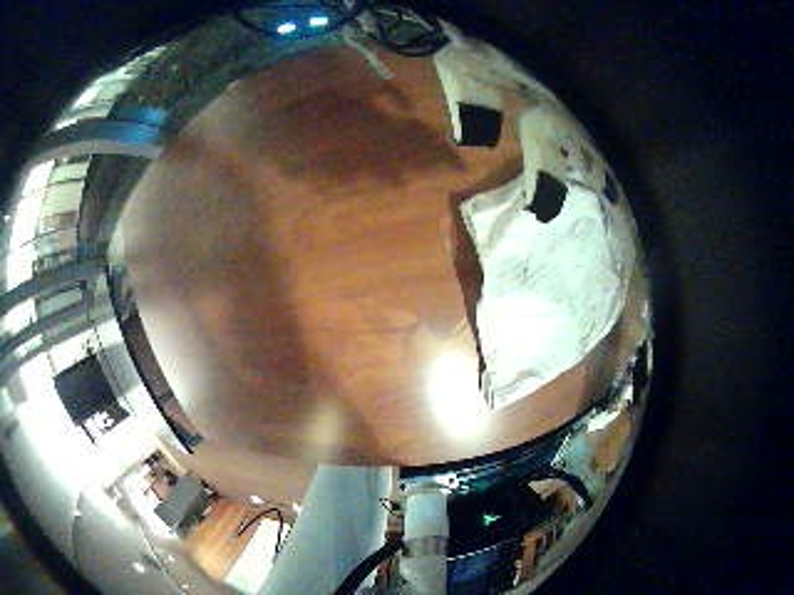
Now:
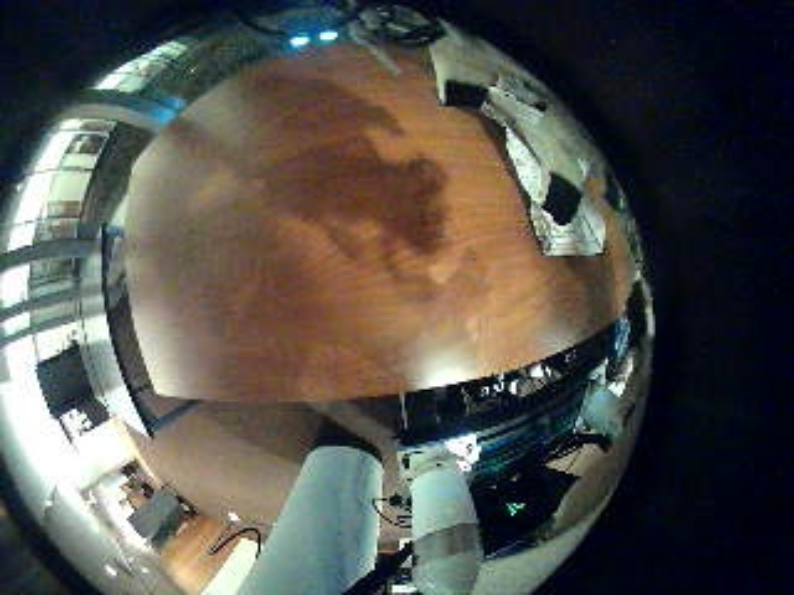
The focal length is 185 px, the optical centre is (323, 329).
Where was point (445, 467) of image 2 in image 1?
[430, 492]
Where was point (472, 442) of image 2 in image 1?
[453, 477]
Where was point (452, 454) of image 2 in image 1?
[437, 484]
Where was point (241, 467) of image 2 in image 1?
[262, 458]
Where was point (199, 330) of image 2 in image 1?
[240, 417]
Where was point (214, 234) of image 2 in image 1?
[239, 354]
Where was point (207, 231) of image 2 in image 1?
[231, 349]
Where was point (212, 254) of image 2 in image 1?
[241, 370]
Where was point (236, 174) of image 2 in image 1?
[247, 298]
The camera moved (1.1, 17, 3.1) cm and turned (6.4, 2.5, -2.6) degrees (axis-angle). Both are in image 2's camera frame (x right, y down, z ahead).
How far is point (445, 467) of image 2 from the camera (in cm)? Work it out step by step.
Match in image 1: (430, 492)
Lens distortion: too large to triangulate
Estimated depth ≈ 20.7 cm
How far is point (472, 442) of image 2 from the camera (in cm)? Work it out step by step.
Match in image 1: (453, 477)
Lens distortion: too large to triangulate
Estimated depth ≈ 20.3 cm
